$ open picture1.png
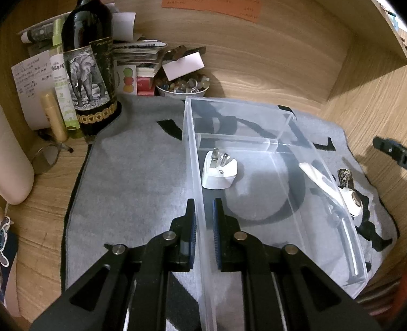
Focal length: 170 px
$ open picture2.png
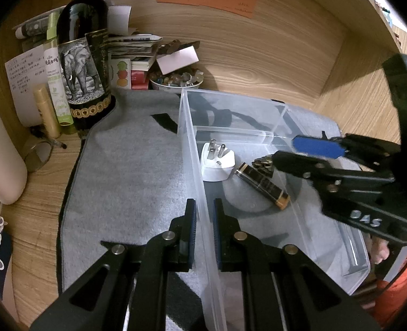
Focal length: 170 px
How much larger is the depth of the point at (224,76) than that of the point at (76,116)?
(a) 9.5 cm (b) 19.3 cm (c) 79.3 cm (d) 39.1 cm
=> (b) 19.3 cm
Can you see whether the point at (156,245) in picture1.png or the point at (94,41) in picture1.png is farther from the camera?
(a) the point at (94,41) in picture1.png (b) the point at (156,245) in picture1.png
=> (a) the point at (94,41) in picture1.png
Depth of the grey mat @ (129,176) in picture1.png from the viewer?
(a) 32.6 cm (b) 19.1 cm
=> (b) 19.1 cm
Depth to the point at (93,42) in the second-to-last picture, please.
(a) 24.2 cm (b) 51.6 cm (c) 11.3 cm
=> (c) 11.3 cm
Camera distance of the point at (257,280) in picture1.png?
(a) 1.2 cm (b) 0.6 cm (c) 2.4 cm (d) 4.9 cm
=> (d) 4.9 cm
